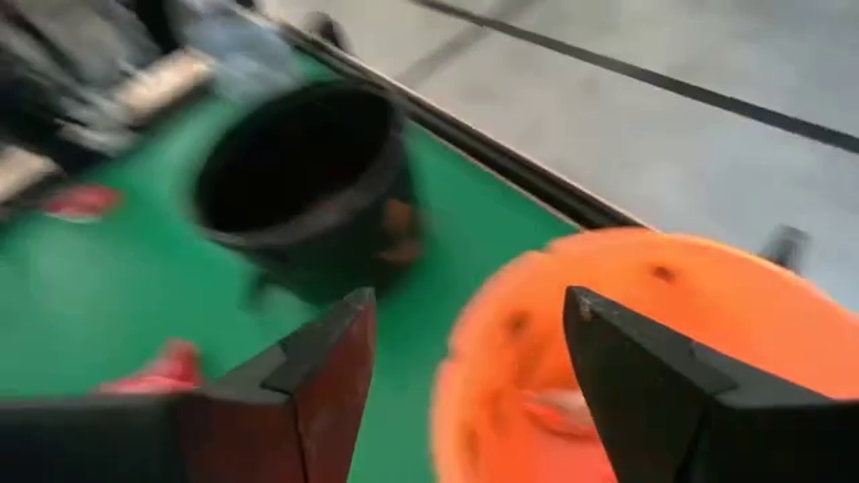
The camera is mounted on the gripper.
the black bucket width estimate (millimeters): 158
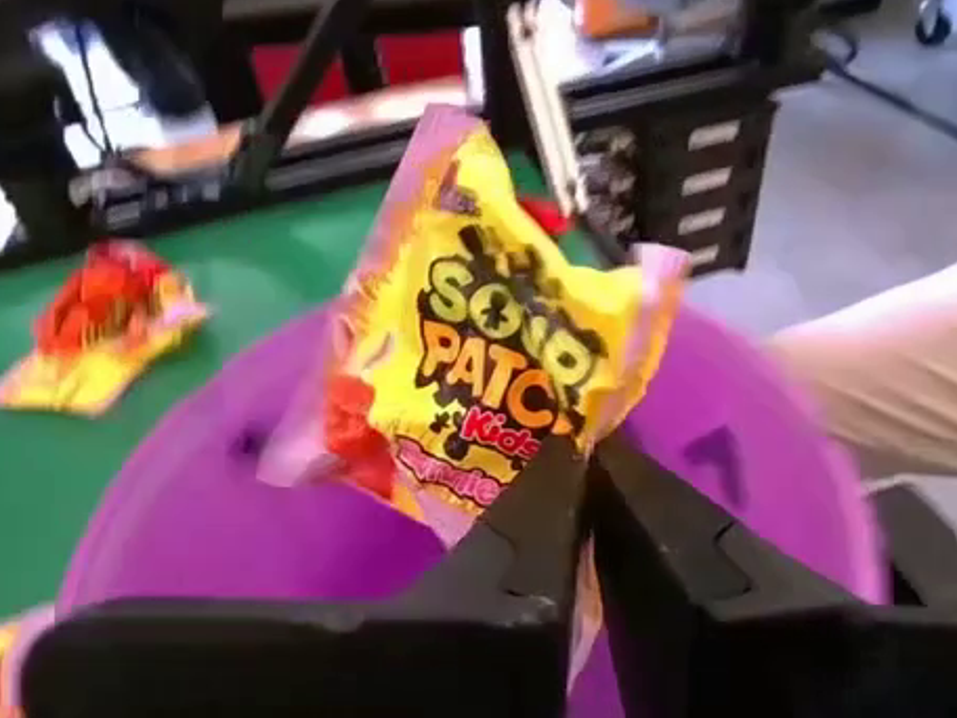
the orange-red packet at (124, 311) width estimate (millimeters): 66
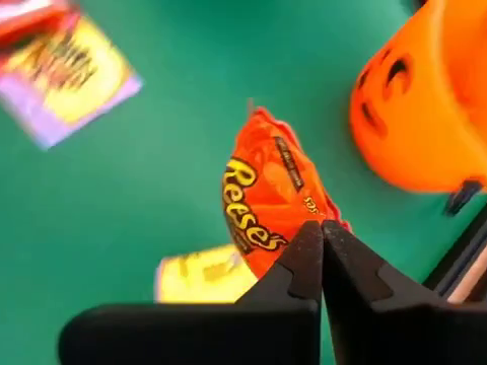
the candy packet at (62, 79) width estimate (millimeters): 87
